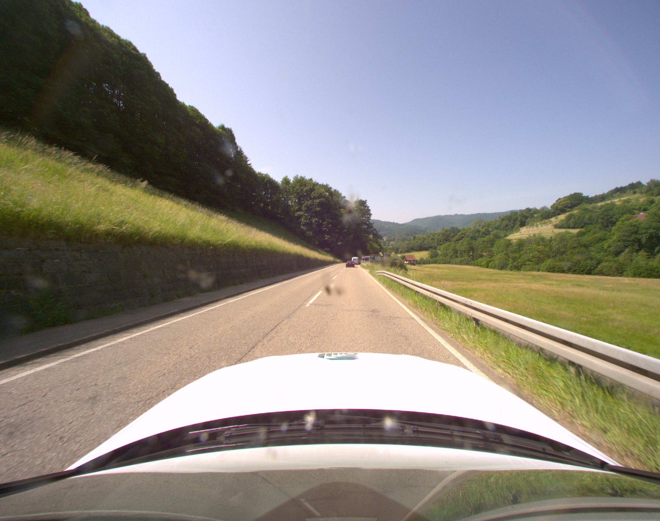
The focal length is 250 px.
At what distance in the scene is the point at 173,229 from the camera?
34.4ft

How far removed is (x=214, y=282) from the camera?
1232 cm

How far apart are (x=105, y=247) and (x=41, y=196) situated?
173 cm

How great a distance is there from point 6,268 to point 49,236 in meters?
1.08

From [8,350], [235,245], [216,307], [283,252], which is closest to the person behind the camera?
[8,350]

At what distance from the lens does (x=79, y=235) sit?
656cm

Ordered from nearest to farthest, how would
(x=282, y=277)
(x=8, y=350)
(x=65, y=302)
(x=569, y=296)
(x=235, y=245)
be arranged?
(x=8, y=350), (x=65, y=302), (x=235, y=245), (x=282, y=277), (x=569, y=296)

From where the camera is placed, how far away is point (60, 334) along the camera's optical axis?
16.7 feet

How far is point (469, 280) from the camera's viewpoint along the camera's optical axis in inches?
3140

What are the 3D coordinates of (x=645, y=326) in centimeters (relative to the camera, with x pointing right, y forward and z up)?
(3631, 2888, -778)

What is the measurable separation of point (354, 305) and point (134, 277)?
23.6 ft

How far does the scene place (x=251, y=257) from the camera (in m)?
17.6

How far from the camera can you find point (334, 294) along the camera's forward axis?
10.9 meters

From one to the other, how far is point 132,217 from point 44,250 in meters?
3.10

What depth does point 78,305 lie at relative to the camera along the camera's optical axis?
20.1 feet

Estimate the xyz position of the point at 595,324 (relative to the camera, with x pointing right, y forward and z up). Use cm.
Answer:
(3256, 3078, -812)

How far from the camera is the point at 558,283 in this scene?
216 feet

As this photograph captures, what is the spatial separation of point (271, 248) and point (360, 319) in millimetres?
17064

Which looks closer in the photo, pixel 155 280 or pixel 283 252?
pixel 155 280

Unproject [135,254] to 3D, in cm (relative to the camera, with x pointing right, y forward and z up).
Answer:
(-650, 808, 16)

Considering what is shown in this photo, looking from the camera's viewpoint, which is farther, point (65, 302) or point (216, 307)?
point (216, 307)

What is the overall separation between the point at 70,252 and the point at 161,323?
2.87m
